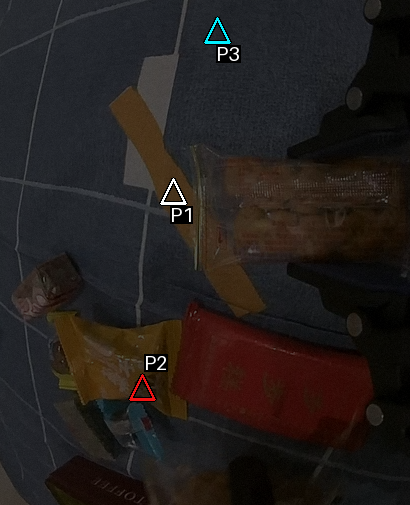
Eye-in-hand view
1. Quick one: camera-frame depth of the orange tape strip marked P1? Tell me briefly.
About 5.9 in from the camera.
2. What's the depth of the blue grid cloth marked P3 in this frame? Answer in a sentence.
The blue grid cloth marked P3 sits about 4.8 in away.
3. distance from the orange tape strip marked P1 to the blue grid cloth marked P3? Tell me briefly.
About 3.4 in apart.
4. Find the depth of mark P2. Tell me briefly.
Approximately 6.1 in.
